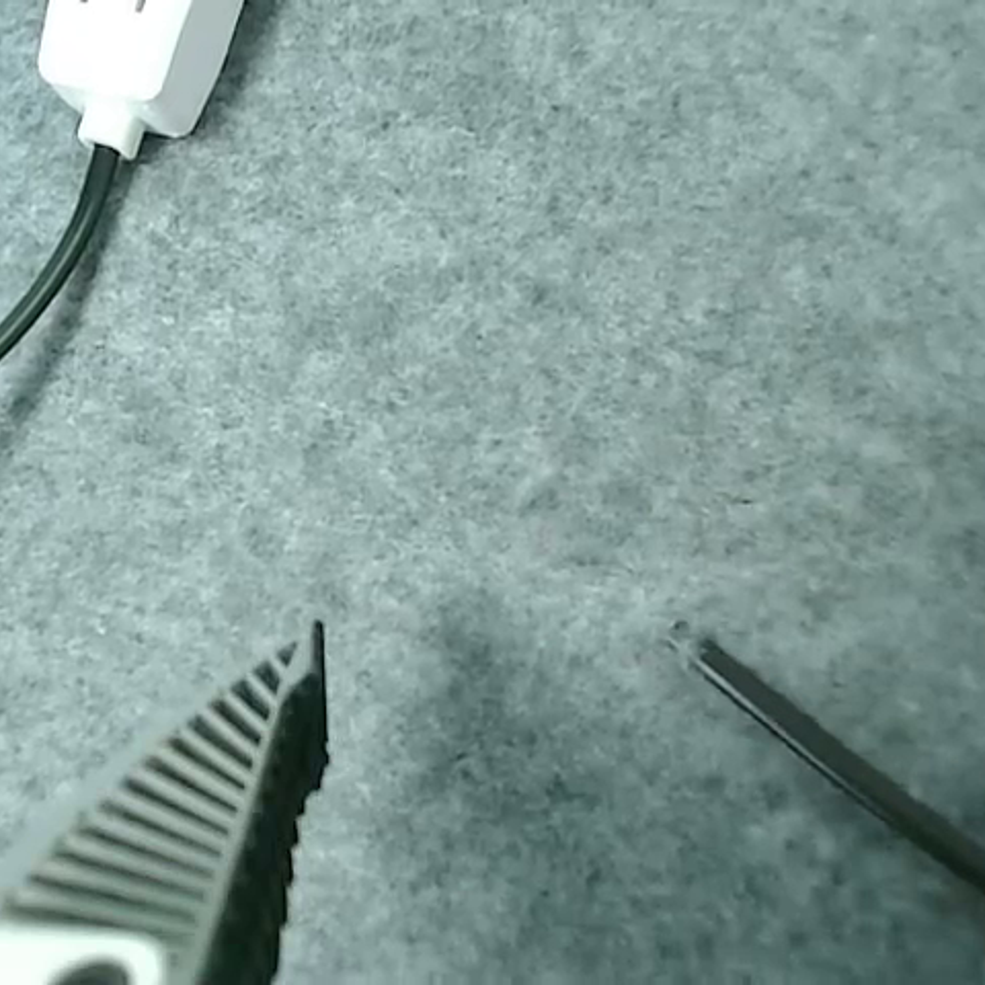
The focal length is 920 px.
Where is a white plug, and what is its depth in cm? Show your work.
Pixel: (134, 62)
Edges: (44, 80), (216, 80)
Apparent size = 216 − 44 = 172 px
Actual size ≈ 3.3 cm
Distance = focal length × actual size ÷ apparent size = 920 × 3.3 ÷ 172 = 17.7 cm
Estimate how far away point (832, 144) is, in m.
0.166
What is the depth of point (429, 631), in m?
0.154
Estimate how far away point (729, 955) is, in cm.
13.4
